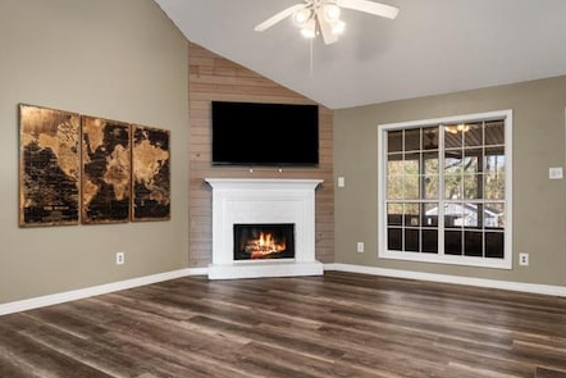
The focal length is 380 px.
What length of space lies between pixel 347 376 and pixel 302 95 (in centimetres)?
427

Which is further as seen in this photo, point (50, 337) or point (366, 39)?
point (366, 39)

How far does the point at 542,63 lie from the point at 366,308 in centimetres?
324

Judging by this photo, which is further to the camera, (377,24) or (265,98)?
(265,98)

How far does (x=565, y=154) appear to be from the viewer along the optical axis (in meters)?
4.10

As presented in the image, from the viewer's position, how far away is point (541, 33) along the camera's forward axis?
3768mm

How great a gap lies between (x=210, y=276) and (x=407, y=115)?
11.3ft

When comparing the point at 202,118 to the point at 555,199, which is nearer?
the point at 555,199

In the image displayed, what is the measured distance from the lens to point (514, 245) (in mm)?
4366

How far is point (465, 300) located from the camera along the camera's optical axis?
12.7ft

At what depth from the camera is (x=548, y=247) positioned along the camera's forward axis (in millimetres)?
4155

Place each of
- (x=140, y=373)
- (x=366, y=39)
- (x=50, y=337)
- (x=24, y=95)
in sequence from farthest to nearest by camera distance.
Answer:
1. (x=366, y=39)
2. (x=24, y=95)
3. (x=50, y=337)
4. (x=140, y=373)

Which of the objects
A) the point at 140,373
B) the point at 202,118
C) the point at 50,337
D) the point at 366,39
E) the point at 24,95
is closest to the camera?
the point at 140,373

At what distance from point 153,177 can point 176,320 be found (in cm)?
218

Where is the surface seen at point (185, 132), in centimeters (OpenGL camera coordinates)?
(-135, 76, -530)

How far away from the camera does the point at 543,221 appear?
4.20 meters

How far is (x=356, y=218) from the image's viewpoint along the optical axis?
18.3ft

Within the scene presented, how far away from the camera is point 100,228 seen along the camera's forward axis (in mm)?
4298

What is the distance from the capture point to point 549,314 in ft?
11.0

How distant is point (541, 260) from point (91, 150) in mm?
5177

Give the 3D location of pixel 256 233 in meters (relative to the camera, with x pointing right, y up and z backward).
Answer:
(-0.37, -0.65, -5.40)

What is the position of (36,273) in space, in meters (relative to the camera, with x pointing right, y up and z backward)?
(-2.41, -0.84, -3.73)

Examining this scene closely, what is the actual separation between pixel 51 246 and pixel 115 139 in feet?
4.46
